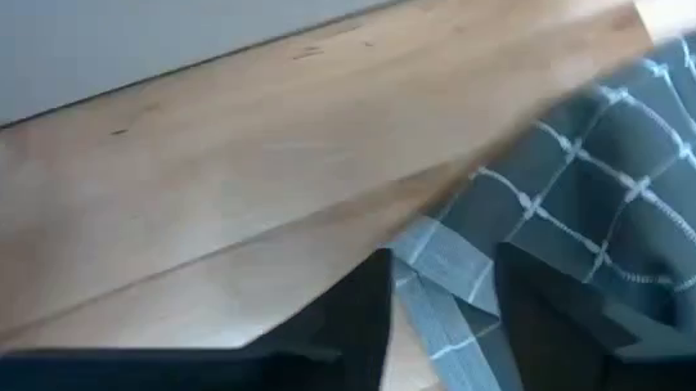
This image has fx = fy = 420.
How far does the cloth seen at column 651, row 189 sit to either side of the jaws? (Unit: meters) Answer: right 0.098
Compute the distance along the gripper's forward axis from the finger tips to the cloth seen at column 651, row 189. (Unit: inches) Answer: 3.1
